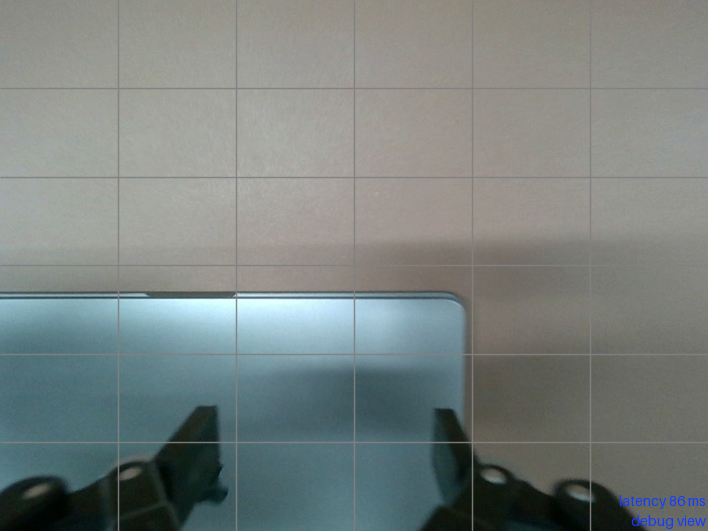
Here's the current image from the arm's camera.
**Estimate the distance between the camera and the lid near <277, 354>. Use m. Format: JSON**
{"estimate_m": 0.244}

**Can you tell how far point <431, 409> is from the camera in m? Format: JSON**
{"estimate_m": 0.241}

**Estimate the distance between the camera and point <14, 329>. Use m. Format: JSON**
{"estimate_m": 0.256}

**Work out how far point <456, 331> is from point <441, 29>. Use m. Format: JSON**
{"estimate_m": 0.161}

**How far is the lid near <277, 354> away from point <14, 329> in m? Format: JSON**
{"estimate_m": 0.162}

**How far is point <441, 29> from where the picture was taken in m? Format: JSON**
{"estimate_m": 0.223}

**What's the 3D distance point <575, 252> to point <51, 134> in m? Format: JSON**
{"estimate_m": 0.305}

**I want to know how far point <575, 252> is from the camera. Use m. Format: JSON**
{"estimate_m": 0.232}

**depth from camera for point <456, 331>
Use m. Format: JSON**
{"estimate_m": 0.234}

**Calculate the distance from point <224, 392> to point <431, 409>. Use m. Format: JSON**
{"estimate_m": 0.121}

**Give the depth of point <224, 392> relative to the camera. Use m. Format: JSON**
{"estimate_m": 0.249}

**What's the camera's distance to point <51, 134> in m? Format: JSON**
{"estimate_m": 0.246}

